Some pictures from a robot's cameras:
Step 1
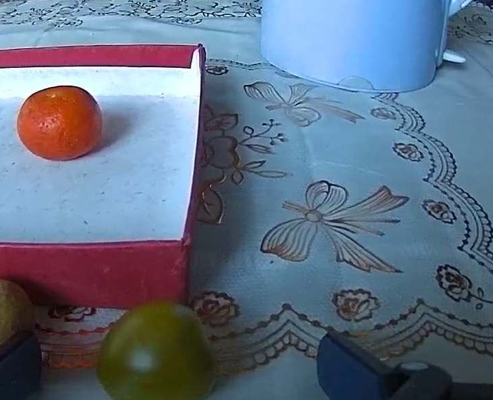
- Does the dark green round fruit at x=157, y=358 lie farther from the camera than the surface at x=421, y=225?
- no
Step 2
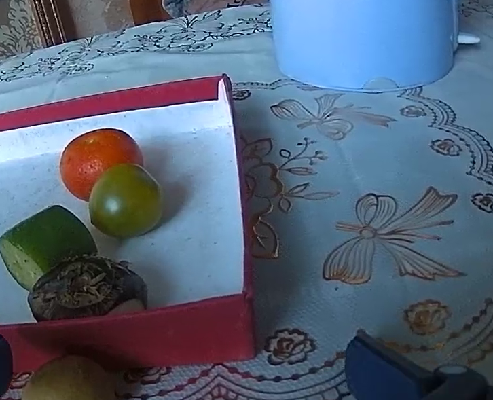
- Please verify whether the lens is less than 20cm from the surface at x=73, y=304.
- yes
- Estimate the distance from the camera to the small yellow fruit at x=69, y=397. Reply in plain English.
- The estimated depth of the small yellow fruit at x=69, y=397 from the camera is 14.1cm.
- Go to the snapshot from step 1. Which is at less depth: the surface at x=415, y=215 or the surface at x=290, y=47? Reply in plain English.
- Looking at the surface at x=415, y=215 and the surface at x=290, y=47, what sits nearer the lens is the surface at x=415, y=215.
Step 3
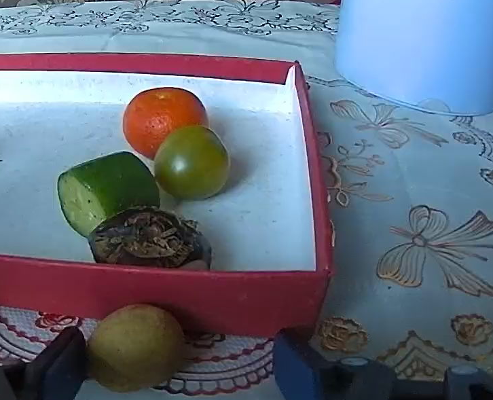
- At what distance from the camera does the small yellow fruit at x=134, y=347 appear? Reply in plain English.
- From the lens, the small yellow fruit at x=134, y=347 is about 14.2cm away.
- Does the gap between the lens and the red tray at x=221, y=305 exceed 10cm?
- yes
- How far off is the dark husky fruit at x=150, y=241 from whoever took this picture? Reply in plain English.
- In this image, the depth of the dark husky fruit at x=150, y=241 is roughly 17.7cm.
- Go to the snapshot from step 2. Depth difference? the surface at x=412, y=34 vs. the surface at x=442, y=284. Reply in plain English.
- The extra depth of the surface at x=412, y=34 over the surface at x=442, y=284 is 15.1cm.
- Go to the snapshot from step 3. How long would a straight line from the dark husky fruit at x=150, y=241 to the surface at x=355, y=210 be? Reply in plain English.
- Between the dark husky fruit at x=150, y=241 and the surface at x=355, y=210, the distance is 11.1cm.
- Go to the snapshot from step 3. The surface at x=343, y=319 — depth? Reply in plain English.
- The distance between the lens and the surface at x=343, y=319 is 18.5cm.
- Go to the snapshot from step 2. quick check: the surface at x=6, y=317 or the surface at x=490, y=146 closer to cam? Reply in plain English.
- The surface at x=6, y=317 and the surface at x=490, y=146 differ in depth, and the closer of them is the surface at x=6, y=317.
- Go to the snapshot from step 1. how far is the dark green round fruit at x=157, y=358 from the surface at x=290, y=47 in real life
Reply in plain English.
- The dark green round fruit at x=157, y=358 lies at a distance from the surface at x=290, y=47 of about 29.4cm.
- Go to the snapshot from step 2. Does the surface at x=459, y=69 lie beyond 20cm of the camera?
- yes
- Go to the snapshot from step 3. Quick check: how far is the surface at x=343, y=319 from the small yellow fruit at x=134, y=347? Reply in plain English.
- From the surface at x=343, y=319 to the small yellow fruit at x=134, y=347 it is 8.2cm.
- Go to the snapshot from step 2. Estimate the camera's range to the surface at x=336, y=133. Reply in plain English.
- In camera coordinates, the surface at x=336, y=133 has a depth of 30.1cm.
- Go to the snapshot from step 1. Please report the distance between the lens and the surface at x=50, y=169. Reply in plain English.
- The distance from the camera to the surface at x=50, y=169 is 24.5cm.
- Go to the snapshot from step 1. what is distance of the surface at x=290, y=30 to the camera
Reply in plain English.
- The distance between the lens and the surface at x=290, y=30 is 36.7cm.
